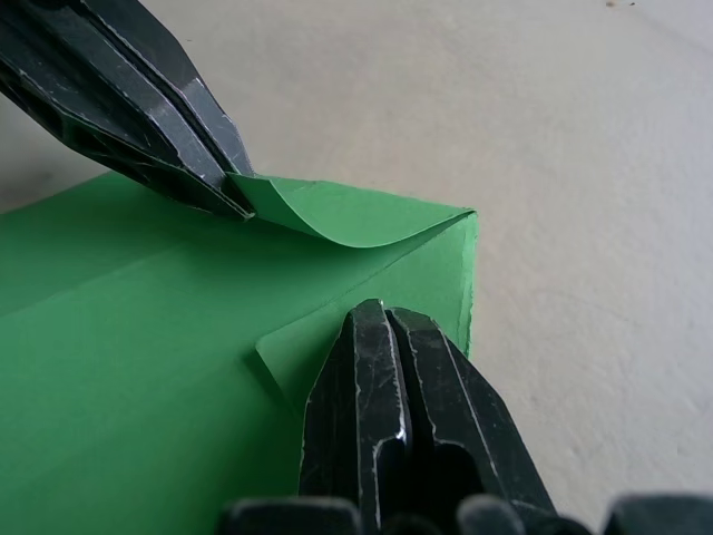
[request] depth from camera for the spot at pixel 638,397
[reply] Its depth is about 9.4 centimeters.
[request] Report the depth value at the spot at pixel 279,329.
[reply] Maybe 9.9 centimeters.
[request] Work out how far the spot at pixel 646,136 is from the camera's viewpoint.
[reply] That's 13.5 centimeters.
